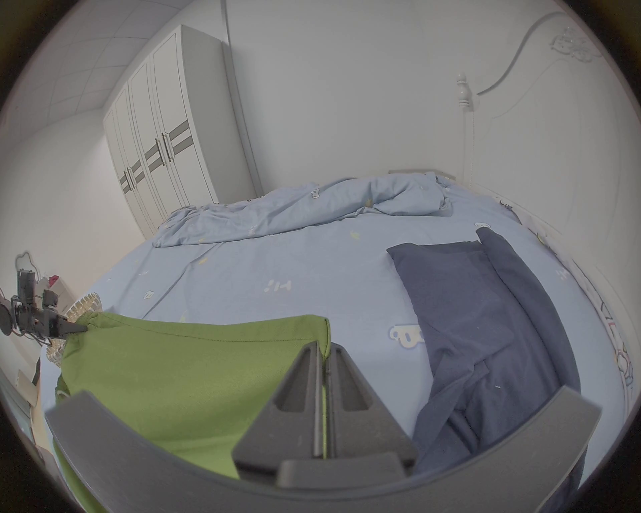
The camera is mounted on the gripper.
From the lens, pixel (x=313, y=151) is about 49 in away.
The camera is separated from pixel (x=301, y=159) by 51 in.
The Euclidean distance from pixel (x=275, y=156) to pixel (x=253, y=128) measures 13 in.
